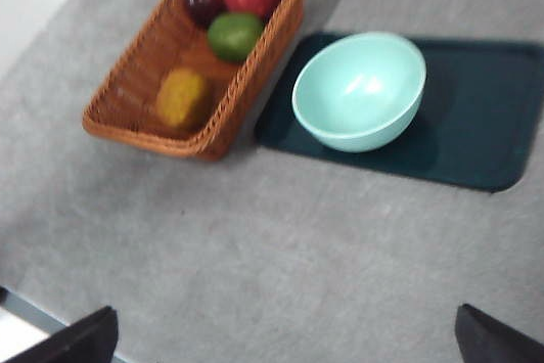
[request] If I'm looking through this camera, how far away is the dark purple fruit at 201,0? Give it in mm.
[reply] Somewhere near 550 mm.
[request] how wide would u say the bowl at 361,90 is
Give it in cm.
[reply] Roughly 12.2 cm.
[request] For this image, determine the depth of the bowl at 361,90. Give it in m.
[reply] About 0.460 m from the camera.
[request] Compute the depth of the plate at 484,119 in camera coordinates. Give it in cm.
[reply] Somewhere near 41.4 cm.
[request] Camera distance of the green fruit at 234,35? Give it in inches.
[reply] Close to 20.0 in.
